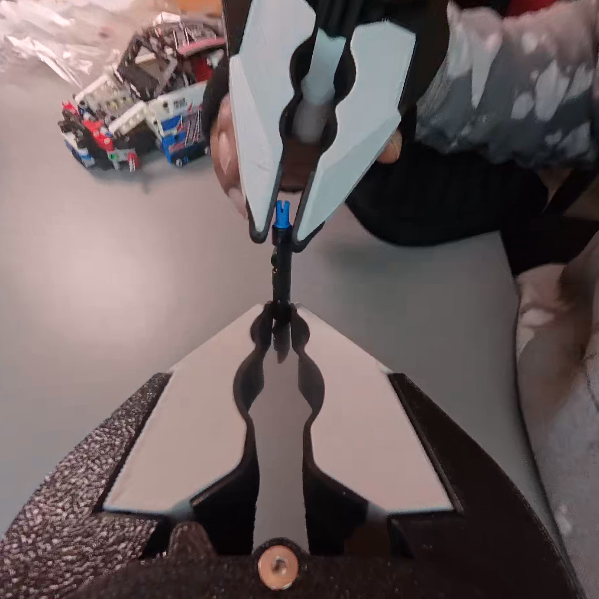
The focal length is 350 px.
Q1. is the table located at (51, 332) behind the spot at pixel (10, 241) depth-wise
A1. no

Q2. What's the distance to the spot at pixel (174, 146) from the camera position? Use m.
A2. 0.336 meters

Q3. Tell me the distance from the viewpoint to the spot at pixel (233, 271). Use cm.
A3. 26.7 centimeters

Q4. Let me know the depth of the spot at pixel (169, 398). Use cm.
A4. 8.4 centimeters

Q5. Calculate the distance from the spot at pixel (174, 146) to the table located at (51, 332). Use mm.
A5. 202 millimeters

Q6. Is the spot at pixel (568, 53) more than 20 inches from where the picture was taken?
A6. no

